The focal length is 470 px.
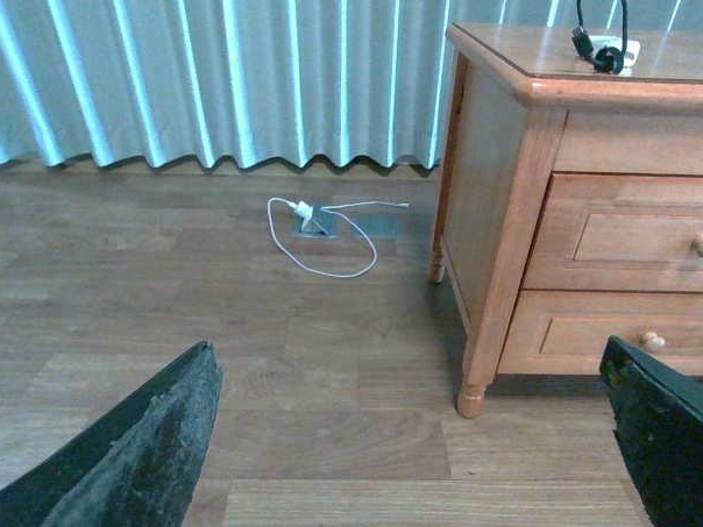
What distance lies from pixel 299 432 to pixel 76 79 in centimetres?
115.1

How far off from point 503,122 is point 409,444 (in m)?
0.46

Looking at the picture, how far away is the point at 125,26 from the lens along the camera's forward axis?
120.3 cm

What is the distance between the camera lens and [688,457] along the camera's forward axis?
74 millimetres

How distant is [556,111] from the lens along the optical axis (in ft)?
1.43

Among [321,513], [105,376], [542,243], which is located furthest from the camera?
[105,376]

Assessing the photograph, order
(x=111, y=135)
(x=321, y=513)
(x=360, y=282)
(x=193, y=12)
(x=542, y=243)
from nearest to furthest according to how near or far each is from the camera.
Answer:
1. (x=542, y=243)
2. (x=321, y=513)
3. (x=360, y=282)
4. (x=193, y=12)
5. (x=111, y=135)

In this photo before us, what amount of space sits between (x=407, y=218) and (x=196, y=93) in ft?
2.27

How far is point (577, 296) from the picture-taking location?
562 millimetres

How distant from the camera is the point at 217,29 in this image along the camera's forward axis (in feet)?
4.08

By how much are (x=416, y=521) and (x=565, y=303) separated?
0.34m

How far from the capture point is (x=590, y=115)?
1.436ft

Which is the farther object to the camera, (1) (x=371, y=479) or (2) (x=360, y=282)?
(2) (x=360, y=282)

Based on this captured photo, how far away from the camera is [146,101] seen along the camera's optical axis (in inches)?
52.10

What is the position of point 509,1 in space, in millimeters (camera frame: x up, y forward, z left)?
(706, 1241, -426)

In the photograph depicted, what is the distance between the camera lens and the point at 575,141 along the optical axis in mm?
453

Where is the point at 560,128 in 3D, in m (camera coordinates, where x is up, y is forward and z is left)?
(0.131, 0.445, -0.203)

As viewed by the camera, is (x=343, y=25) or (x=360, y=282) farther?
(x=343, y=25)

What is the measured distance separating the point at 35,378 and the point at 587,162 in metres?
0.88

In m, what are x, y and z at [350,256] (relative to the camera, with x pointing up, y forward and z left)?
(0.016, 1.106, 0.001)

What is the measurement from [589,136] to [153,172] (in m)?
1.34

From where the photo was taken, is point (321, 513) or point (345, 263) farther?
point (345, 263)

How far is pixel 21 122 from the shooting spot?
4.430 ft
